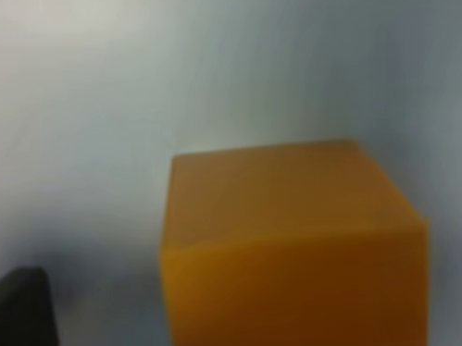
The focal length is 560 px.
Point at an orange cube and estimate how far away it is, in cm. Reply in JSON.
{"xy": [293, 246], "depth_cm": 9.4}
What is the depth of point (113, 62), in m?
0.13
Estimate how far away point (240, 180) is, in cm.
11.9
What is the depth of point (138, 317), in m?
0.15
